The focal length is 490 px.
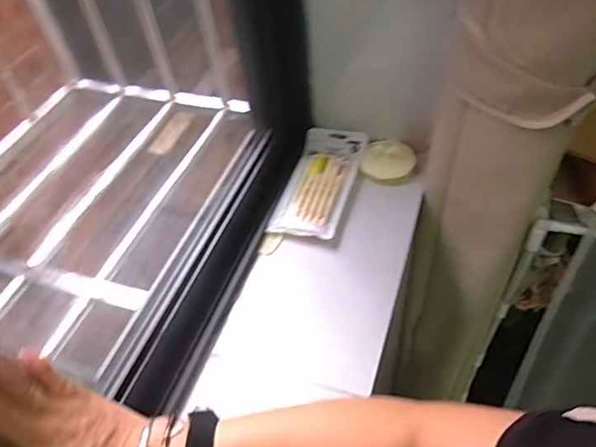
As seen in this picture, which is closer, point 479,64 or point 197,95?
point 479,64

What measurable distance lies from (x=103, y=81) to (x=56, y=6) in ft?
0.499

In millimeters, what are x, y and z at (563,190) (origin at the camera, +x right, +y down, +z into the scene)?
(346, -43, 630)

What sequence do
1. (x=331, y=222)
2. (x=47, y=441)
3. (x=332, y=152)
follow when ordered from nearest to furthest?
1. (x=47, y=441)
2. (x=331, y=222)
3. (x=332, y=152)

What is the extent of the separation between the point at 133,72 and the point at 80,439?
2.512 ft

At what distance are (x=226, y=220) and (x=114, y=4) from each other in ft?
1.589

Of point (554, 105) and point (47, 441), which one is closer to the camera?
point (47, 441)

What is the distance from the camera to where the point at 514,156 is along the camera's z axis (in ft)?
1.779

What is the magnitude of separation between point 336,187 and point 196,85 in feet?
1.255

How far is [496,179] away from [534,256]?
0.128m

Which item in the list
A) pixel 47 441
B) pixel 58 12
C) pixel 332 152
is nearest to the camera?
pixel 47 441

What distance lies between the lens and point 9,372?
321mm

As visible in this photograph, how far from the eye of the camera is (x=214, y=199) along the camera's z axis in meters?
0.639

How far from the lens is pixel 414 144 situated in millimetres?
729

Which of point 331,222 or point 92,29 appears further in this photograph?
point 92,29

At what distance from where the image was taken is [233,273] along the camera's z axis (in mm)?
601

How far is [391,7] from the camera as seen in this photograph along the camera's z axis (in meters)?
0.666

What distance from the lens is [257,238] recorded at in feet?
2.104

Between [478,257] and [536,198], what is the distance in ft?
0.377

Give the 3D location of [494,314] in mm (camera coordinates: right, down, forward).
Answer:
(294, 136, 728)

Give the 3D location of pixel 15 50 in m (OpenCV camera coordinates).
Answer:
(-0.933, -0.572, 1.641)

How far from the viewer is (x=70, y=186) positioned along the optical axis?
2.855ft

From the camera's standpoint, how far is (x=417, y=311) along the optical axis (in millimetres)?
853
